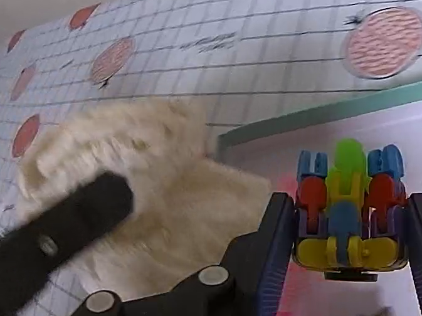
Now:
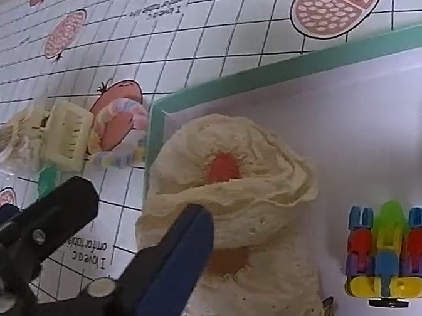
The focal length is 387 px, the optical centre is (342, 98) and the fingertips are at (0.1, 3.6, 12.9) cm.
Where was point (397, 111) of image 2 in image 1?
out of view
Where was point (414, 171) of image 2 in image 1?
out of view
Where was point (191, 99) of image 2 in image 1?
[254, 132]
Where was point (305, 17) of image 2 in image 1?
[357, 58]
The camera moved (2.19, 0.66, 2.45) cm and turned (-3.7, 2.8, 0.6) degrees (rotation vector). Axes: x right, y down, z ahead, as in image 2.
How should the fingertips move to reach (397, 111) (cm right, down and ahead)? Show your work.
Same point in image 1: out of view, so can't triangulate
Estimated depth ≈ 20.4 cm
Right of the camera = (x − centre x) × depth / focal length = (397 − 342) × 20.4 / 387 = 2.9 cm
Down from the camera = (y − centre y) × depth / focal length = (111 − 98) × 20.4 / 387 = 0.7 cm
From the fingertips = (right, down, depth) − fingertips = (2.9, 0.7, 20.4) − (0.1, 3.6, 12.9) = (2.8, -2.9, 7.5) cm
Between the fingers? no
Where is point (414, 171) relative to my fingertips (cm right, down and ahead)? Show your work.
Same point in image 1: out of view, so can't triangulate
Estimated depth ≈ 18.6 cm
Right of the camera = (x − centre x) × depth / focal length = (414 − 342) × 18.6 / 387 = 3.5 cm
Down from the camera = (y − centre y) × depth / focal length = (171 − 98) × 18.6 / 387 = 3.5 cm
From the fingertips = (right, down, depth) − fingertips = (3.5, 3.5, 18.6) − (0.1, 3.6, 12.9) = (3.4, -0.1, 5.7) cm
Between the fingers? no
